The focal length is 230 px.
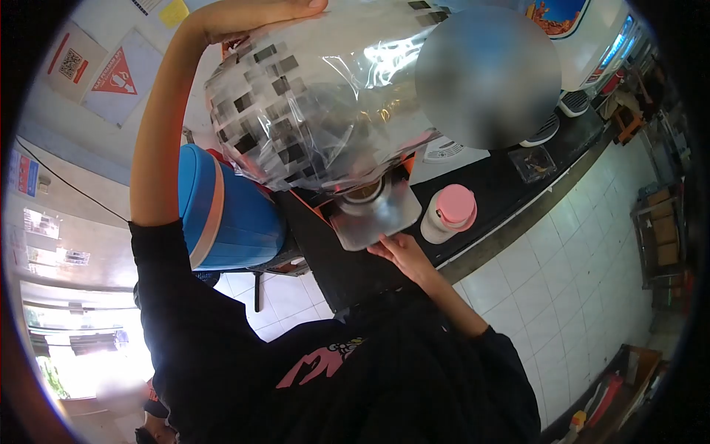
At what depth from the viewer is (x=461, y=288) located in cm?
129.9

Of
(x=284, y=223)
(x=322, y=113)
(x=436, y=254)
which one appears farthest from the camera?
(x=284, y=223)

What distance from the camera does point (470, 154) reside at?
0.630 metres

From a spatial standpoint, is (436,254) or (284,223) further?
(284,223)

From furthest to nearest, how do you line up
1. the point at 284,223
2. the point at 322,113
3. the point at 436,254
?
the point at 284,223
the point at 436,254
the point at 322,113

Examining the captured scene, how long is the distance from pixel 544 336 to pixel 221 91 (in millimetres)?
2066

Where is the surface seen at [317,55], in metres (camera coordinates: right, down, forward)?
(-0.022, -0.097, 0.108)

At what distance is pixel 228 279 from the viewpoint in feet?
5.083

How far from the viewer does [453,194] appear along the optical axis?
376 millimetres

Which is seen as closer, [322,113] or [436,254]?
[322,113]

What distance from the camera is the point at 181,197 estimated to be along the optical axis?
1.240ft

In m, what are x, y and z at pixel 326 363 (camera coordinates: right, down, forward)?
(-0.030, 0.154, 0.206)

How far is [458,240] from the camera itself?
1.989 ft

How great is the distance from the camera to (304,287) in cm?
148.0

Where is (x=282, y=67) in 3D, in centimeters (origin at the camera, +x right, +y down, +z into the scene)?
(-4.3, -9.0, 10.8)

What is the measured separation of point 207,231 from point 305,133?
0.434 metres

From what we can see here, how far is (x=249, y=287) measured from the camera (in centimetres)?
150.6

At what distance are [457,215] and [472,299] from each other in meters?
1.180

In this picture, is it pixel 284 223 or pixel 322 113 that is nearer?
pixel 322 113

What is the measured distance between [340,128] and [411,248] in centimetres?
31.4

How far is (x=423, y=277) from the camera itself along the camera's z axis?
0.386 m

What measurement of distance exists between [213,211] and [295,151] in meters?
0.416

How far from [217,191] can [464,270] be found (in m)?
1.382
